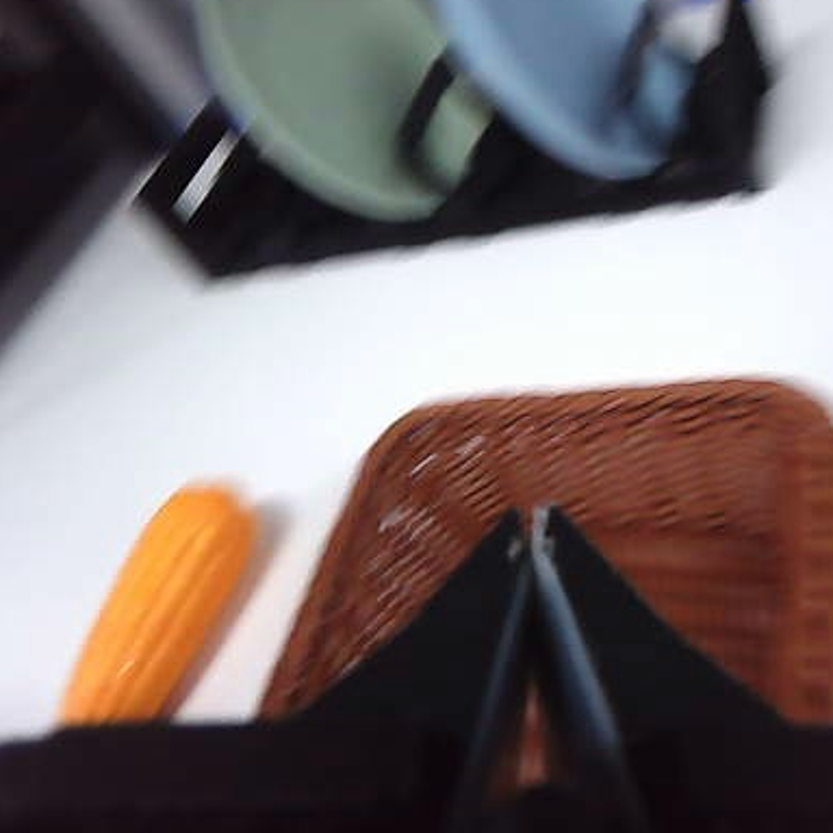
Would a small leftward step of the gripper, as seen by the wrist camera, shrink its side-to-side gap to the orange-yellow corn? -> yes
Nudging the orange-yellow corn so it sits further from the image's vertical centre line means moving it which way, left or right? -> left
